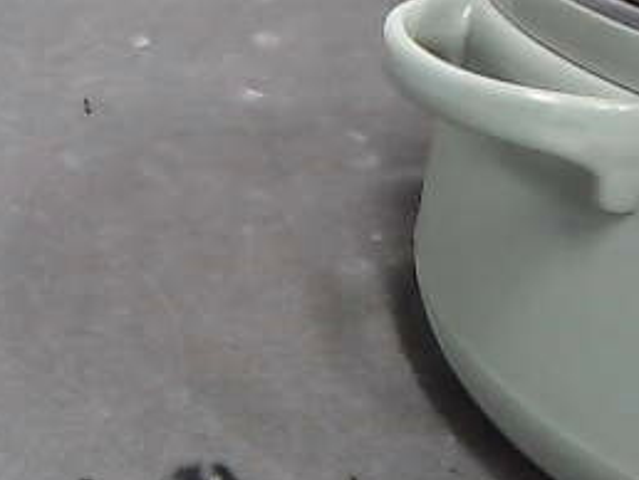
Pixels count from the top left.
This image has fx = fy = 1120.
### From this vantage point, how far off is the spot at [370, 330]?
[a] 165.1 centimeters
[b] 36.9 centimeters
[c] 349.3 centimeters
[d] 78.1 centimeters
b

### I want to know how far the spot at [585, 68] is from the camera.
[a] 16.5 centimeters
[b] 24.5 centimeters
b

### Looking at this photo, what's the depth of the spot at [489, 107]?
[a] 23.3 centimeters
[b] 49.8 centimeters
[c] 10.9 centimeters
a

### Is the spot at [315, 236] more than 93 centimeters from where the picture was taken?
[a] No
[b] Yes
a

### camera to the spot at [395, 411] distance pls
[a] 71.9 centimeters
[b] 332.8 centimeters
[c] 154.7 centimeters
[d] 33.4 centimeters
d

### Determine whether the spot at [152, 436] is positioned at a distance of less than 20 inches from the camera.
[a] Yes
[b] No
a

